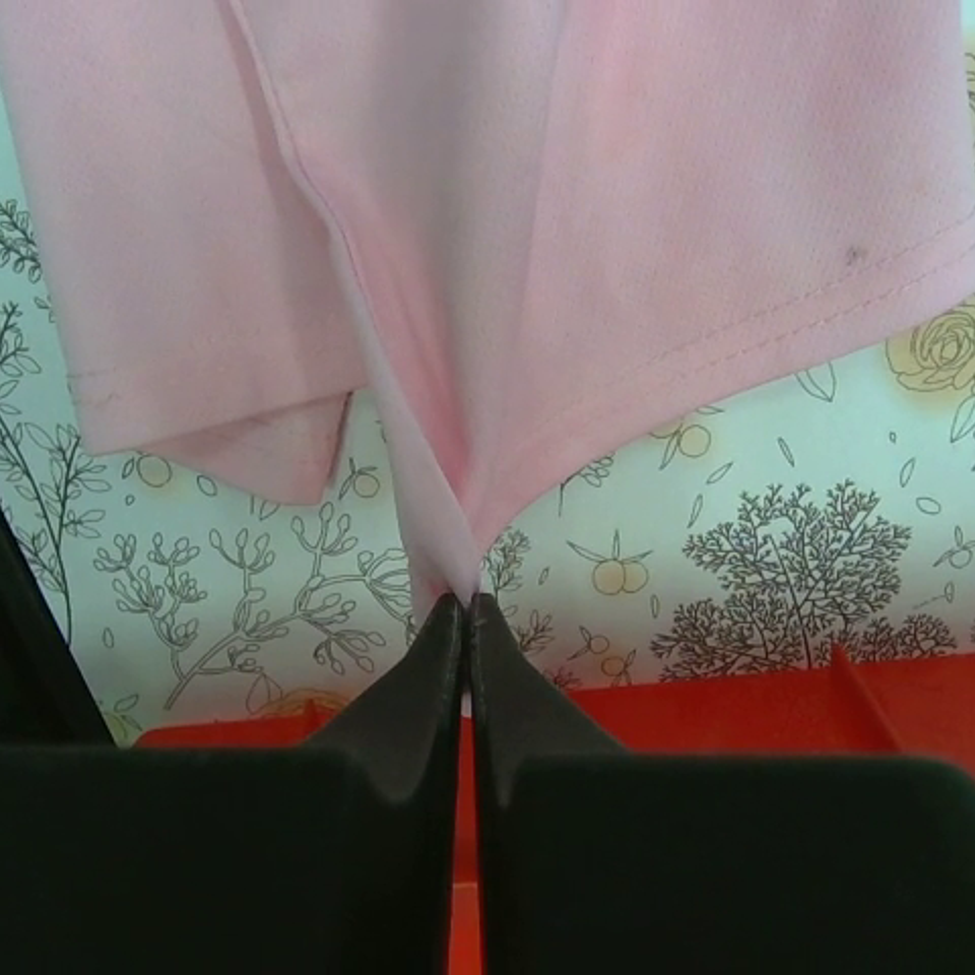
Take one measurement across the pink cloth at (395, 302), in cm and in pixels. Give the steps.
Actual size ≈ 19.5 cm
Edges: (55, 302), (955, 302)
Size in the image = 955 - 55 = 900 px
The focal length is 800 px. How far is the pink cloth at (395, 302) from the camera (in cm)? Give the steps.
Depth = focal length × actual size / size in the image = 800 × 19.5 / 900 = 17.3 cm
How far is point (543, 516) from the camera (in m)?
0.209
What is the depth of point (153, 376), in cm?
17.8
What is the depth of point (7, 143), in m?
0.170
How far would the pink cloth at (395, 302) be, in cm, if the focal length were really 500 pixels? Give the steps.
Depth = focal length × actual size / size in the image = 500 × 19.5 / 900 = 10.8 cm
